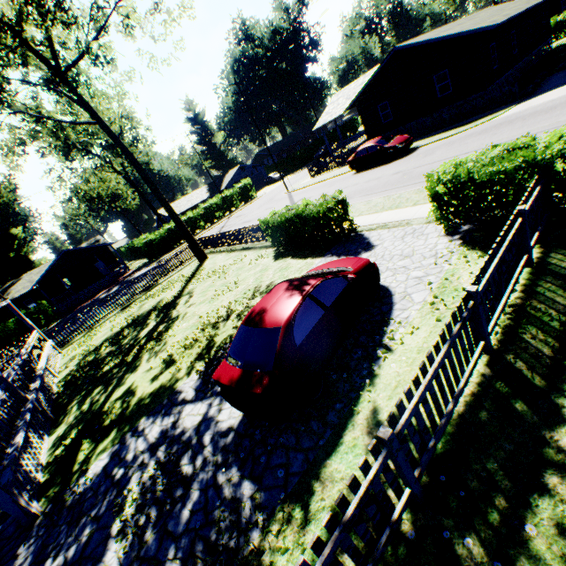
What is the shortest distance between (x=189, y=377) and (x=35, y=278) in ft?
153

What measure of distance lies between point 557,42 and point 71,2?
48.0m

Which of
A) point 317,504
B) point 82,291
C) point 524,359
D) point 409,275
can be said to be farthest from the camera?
point 82,291

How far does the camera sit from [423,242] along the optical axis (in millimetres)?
8484

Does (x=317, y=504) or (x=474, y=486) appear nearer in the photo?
(x=474, y=486)

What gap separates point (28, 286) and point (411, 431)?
2040 inches

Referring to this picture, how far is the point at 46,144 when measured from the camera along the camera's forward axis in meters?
19.2

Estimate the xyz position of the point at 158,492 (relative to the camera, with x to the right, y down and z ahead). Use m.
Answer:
(-2.33, 3.93, 5.31)

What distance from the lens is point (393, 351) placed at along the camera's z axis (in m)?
5.50

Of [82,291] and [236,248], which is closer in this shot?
[236,248]

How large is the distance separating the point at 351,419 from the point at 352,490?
2.07 meters

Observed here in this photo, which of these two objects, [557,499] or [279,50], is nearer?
[557,499]

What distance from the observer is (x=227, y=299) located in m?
12.3

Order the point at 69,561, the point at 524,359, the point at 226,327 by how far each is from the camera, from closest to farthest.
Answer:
the point at 524,359 → the point at 69,561 → the point at 226,327

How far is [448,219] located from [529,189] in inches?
92.7

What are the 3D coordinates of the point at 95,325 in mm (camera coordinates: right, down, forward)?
(-13735, 3085, 20781)

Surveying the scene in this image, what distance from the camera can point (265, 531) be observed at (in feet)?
12.7

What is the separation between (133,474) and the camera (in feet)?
19.8

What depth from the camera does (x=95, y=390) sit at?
10781 mm

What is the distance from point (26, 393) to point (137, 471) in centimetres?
775

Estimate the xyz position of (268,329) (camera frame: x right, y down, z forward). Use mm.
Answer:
(-275, 875, 5332)

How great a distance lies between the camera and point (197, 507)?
15.4 ft

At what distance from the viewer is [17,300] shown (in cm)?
3884
